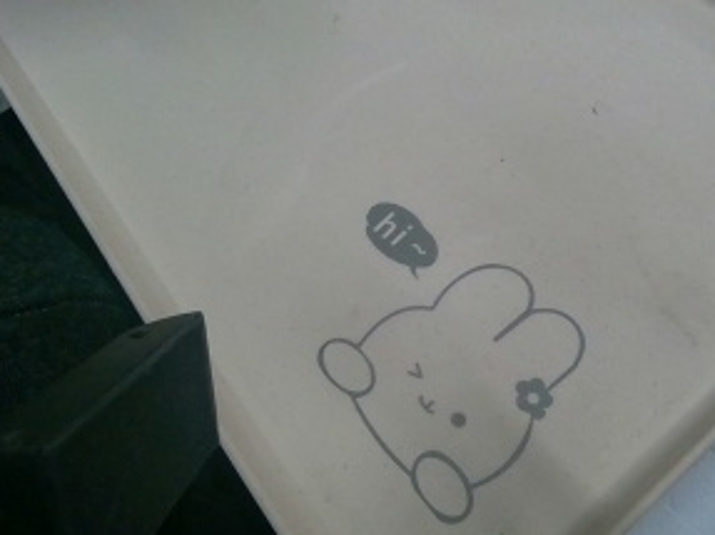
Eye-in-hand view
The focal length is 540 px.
How wide is the speech bubble, so I know how far to open the claw?

about 0.017 metres

The speech bubble is how far from the camera?

about 0.193 metres

